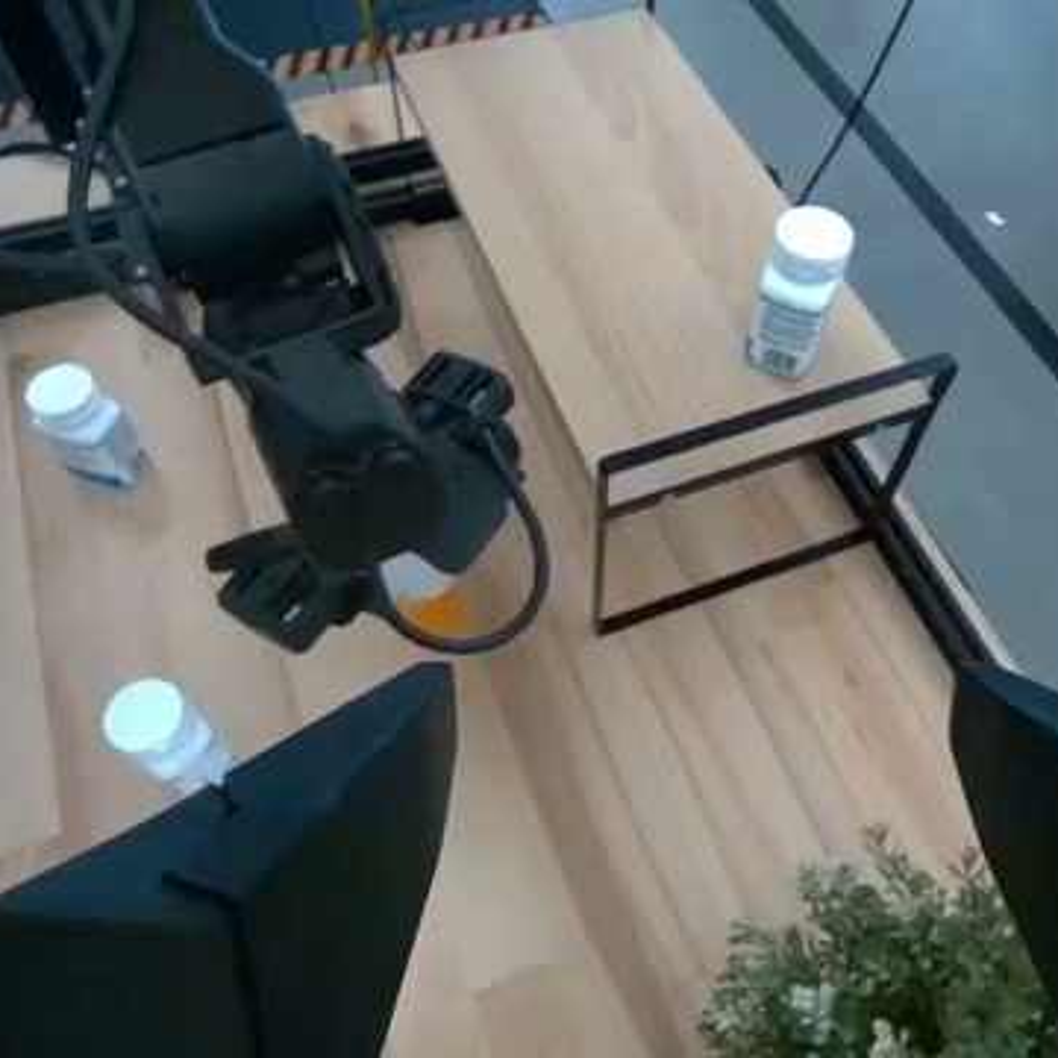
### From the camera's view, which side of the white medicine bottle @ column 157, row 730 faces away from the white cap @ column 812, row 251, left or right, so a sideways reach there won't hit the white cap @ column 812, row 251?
Left

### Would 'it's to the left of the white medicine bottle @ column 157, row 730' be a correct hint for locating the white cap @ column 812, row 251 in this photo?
No

